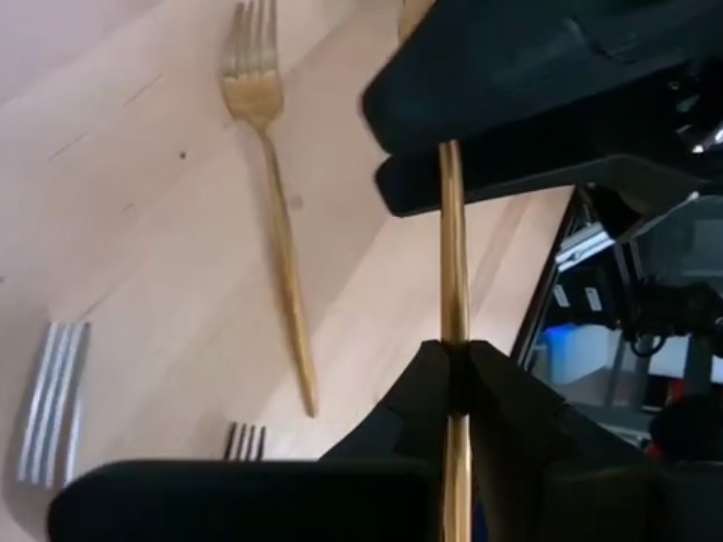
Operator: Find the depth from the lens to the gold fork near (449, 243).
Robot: The gold fork near (449, 243) sits about 10.6 centimeters away.
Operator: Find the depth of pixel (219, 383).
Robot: Pixel (219, 383) sits about 20.4 centimeters away.
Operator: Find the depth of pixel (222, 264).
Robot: Pixel (222, 264) sits about 20.4 centimeters away.
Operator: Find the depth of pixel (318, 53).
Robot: Pixel (318, 53) sits about 23.9 centimeters away.
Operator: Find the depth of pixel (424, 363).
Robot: Pixel (424, 363) sits about 9.0 centimeters away.
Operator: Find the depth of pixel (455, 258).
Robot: Pixel (455, 258) sits about 10.6 centimeters away.
